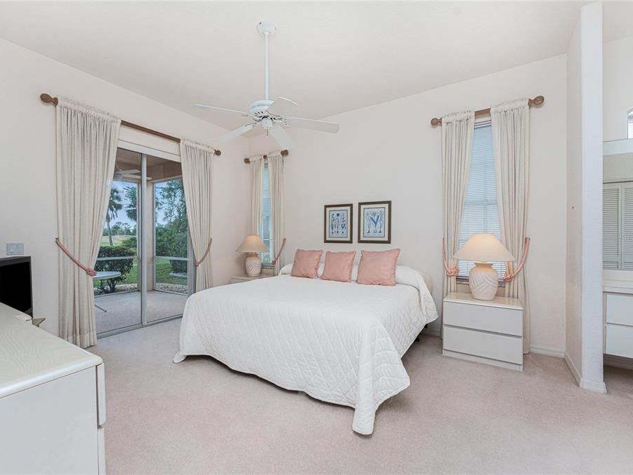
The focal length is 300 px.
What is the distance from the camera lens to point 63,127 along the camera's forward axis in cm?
286

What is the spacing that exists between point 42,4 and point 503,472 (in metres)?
4.19

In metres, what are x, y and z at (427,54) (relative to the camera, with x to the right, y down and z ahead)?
(1.06, -1.74, 2.93)

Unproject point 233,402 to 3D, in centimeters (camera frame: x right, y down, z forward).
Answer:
(-58, 115, 208)

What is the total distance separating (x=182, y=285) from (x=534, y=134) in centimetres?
460

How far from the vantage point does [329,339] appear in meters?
2.04

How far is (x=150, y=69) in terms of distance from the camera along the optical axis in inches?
120

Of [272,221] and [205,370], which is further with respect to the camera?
[272,221]

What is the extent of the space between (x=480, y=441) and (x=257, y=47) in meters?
3.39

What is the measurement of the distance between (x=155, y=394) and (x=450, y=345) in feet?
8.50

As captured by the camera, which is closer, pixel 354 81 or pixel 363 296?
pixel 363 296

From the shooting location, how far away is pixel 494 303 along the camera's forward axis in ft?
9.31

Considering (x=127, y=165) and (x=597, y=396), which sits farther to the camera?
(x=127, y=165)

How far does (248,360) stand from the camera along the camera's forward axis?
237cm

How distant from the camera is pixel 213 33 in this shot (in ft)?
8.32

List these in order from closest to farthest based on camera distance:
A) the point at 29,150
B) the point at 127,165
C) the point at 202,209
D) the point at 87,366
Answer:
the point at 87,366 → the point at 29,150 → the point at 127,165 → the point at 202,209

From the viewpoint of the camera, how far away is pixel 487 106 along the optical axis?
3364mm

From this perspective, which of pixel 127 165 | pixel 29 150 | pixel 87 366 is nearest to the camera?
pixel 87 366

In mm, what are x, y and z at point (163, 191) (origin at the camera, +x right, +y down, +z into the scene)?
(-2076, -629, 3996)

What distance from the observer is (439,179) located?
3593mm

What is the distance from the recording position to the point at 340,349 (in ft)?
6.52

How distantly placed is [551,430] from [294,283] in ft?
7.50

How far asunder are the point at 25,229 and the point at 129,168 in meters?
1.27
